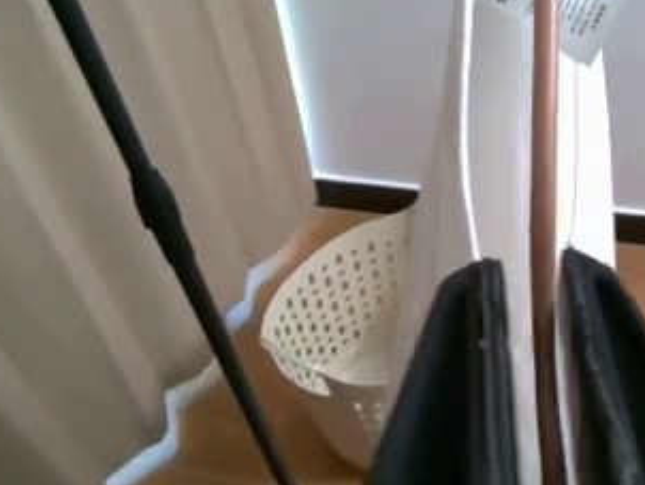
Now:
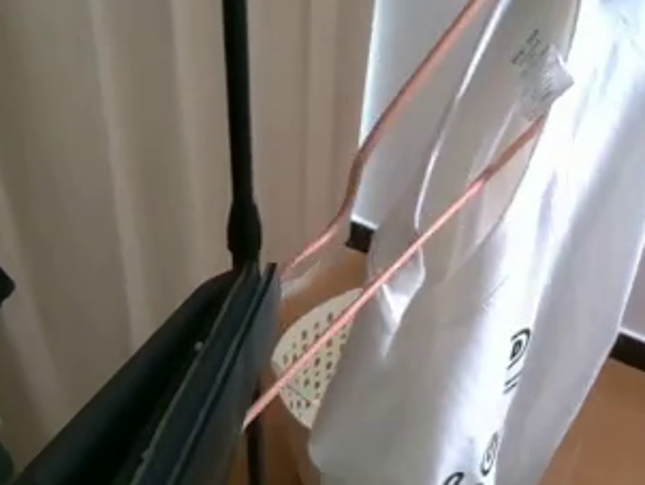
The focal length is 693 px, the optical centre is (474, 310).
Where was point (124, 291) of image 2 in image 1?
[91, 310]
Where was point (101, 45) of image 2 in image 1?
out of view
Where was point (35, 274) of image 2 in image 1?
out of view
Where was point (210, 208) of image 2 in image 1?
hidden
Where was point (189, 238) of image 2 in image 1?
[141, 238]
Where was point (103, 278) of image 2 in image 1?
[63, 302]
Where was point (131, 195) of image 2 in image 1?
[60, 209]
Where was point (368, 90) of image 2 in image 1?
[284, 36]
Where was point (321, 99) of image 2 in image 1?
[235, 57]
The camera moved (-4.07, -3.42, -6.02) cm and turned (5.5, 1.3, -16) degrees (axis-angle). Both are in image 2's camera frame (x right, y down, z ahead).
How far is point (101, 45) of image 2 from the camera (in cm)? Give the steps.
Match in image 1: out of view, so can't triangulate
Depth ≈ 84.0 cm
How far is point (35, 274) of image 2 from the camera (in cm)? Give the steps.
Match in image 1: out of view, so can't triangulate
Depth ≈ 90.6 cm
